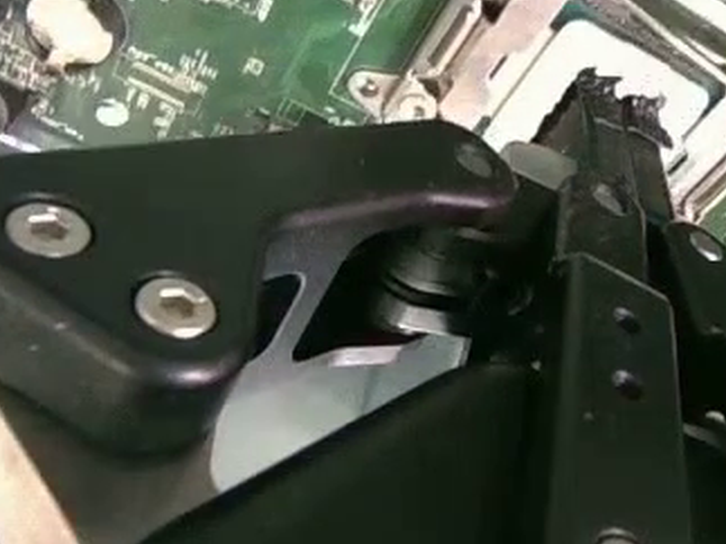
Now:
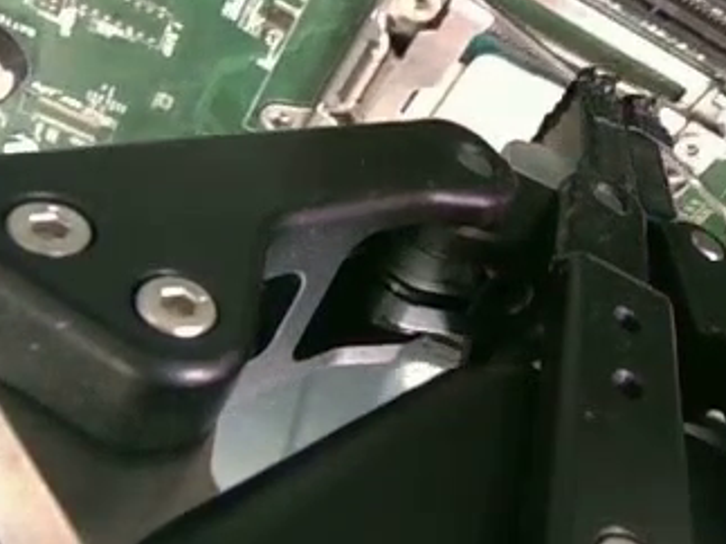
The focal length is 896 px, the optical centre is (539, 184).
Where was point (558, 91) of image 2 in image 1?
[645, 58]
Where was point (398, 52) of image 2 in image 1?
[491, 18]
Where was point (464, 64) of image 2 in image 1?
[554, 29]
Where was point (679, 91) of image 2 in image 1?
out of view
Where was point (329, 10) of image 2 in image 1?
out of view
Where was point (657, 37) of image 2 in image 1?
out of view
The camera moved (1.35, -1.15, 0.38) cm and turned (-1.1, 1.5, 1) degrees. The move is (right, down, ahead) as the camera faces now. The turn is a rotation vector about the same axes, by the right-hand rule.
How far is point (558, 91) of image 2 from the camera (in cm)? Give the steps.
In image 1: (645, 58)
Lens distortion: small
Without the rotation = (645, 58) rotated by (1.1, -1.5, -1) degrees = (619, 39)
Shift in x = 619 - 558 = 61 px
Pixels from centre = 619 - 539 = 80 px
Depth = (focal length * move right - pixels from centre * move ahead) / shift = (896 * 1.35 - 80 * 0.38) / 61 = (1209.6 - 30.4) / 61 = 1179.2 / 61 = 19.3 cm
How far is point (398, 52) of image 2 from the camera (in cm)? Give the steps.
In image 1: (491, 18)
Lens distortion: small
Without the rotation = (491, 18) rotated by (1.1, -1.5, -1) degrees = (464, 1)
Shift in x = 464 - 398 = 66 px
Pixels from centre = 464 - 539 = -75 px
Depth = (focal length * move right - pixels from centre * move ahead) / shift = (896 * 1.35 - (-75) * 0.38) / 66 = (1209.6 - (-28.5)) / 66 = 1238.1 / 66 = 18.8 cm
